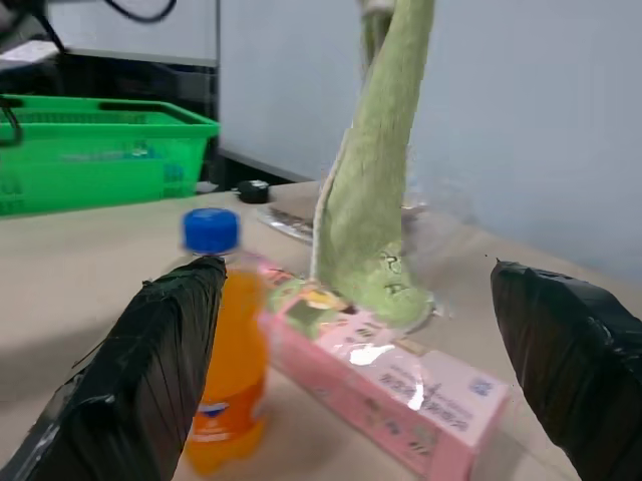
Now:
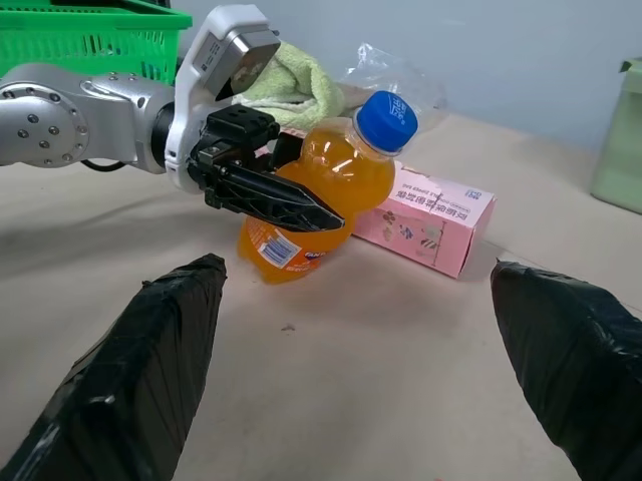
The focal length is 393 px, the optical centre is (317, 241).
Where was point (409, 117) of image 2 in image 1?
moved
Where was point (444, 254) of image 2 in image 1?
[438, 467]
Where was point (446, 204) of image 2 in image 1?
[443, 403]
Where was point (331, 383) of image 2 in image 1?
out of view
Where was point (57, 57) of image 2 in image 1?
[86, 162]
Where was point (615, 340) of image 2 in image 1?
on the gripper
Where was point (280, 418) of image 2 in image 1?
out of view
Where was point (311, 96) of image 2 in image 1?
hidden
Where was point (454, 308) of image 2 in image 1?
out of view
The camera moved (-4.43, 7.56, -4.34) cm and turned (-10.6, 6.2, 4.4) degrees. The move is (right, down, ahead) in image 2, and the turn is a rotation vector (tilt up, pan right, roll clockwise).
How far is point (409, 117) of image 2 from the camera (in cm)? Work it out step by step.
Match in image 1: it moved, so can't triangulate
Estimated depth ≈ 20.7 cm
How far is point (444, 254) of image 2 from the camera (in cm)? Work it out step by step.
Match in image 1: (438, 467)
Lens distortion: small
Corrected for the turn = (438, 467) rotated by (10.6, -6.2, -4.4) degrees = (398, 367)
Shift in y = 367 − 254 = 113 px
Pixels from centre = 367 − 241 = 126 px
Depth = (focal length × move down − pixels from centre × move ahead) ÷ shift = (393 × 7.56 − 126 × (-4.34)) ÷ 113 = (2971.08 − (-546.84)) ÷ 113 = 3517.92 ÷ 113 = 31.1 cm
